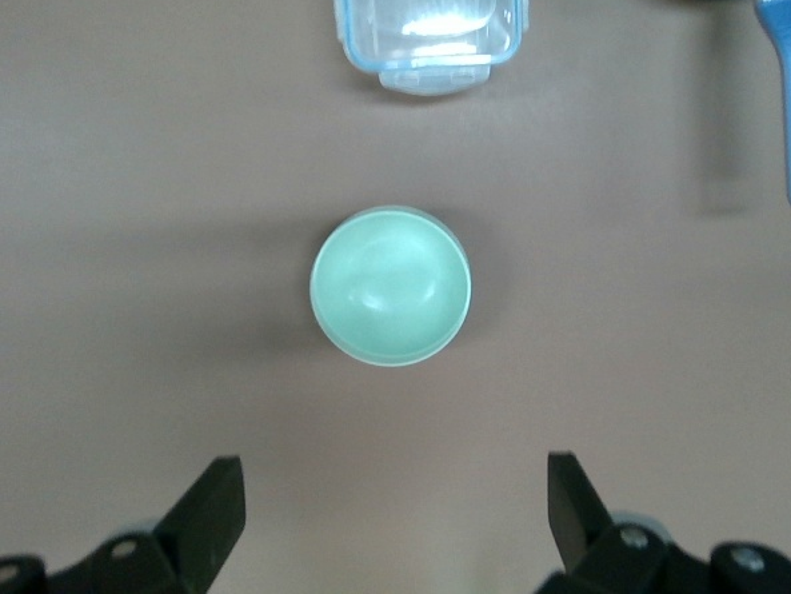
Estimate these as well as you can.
fingertip-to-green bowl seen at <390, 274> lateral offset ... Left by 2.2 centimeters
